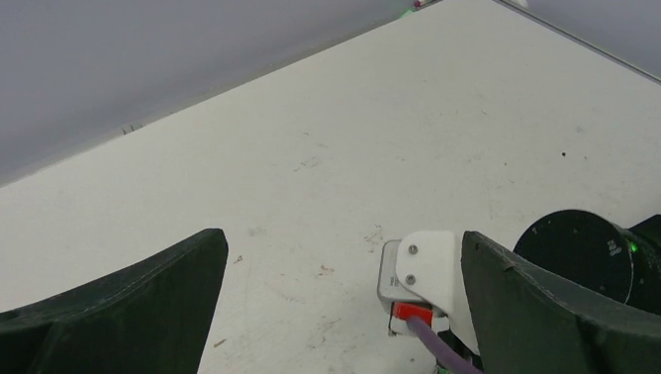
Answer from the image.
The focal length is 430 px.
> how about pixel (x=467, y=150), is it farther than 100 centimetres from the camera
A) Yes
B) No
B
> From the camera's point of view, how much farther is pixel (x=283, y=1) than pixel (x=427, y=172)?
A) 15.4 centimetres
B) 23.3 centimetres
A
> How far off is pixel (x=348, y=292) from whoever took this picture?
A) 10.1 centimetres
B) 44.2 centimetres
C) 21.1 centimetres
B
> In terms of distance to the camera, which is greater: pixel (x=266, y=203) or pixel (x=256, y=89)?
A) pixel (x=266, y=203)
B) pixel (x=256, y=89)
B
> what depth is pixel (x=121, y=333) at
A) 5.4 centimetres
B) 14.0 centimetres
C) 8.7 centimetres
C
> What's the 3D distance pixel (x=266, y=203) to pixel (x=283, y=1)?
A) 35.9 centimetres
B) 17.2 centimetres
C) 74.7 centimetres
A
